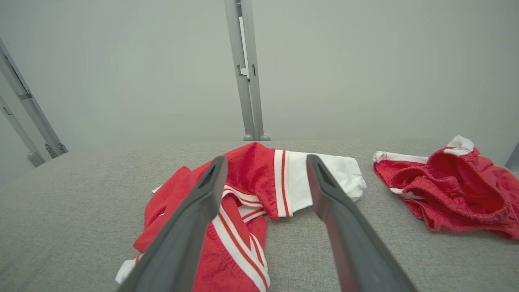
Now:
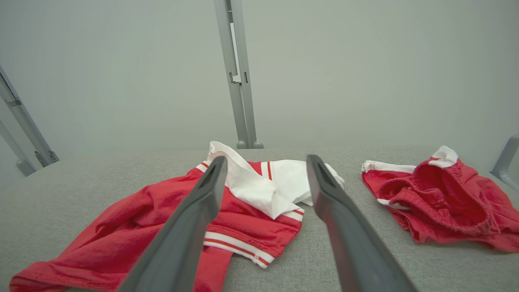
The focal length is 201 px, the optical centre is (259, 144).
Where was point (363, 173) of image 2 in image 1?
[375, 163]
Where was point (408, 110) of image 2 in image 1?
[419, 104]
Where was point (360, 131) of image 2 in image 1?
[369, 125]
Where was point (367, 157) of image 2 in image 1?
[378, 148]
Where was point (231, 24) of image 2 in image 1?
[240, 18]
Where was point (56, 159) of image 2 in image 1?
[66, 151]
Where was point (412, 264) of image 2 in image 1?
[427, 252]
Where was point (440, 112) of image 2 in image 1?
[452, 106]
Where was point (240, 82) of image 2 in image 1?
[248, 78]
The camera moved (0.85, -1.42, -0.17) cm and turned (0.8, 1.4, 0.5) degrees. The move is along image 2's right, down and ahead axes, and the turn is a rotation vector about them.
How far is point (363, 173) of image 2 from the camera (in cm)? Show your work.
Same point in image 1: (375, 163)
Lens distortion: small
Without the rotation = (375, 163) rotated by (-0.8, -1.4, -0.5) degrees = (369, 165)
Parallax in y = 165 - 173 = -8 px, too small to triangulate
Estimated depth ≈ 33.6 cm
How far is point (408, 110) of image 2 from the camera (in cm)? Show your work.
Same point in image 1: (419, 104)
Lens distortion: small
Without the rotation = (419, 104) rotated by (-0.8, -1.4, -0.5) degrees = (410, 106)
Parallax in y = 106 - 110 = -4 px, too small to triangulate
Estimated depth ≈ 64.7 cm
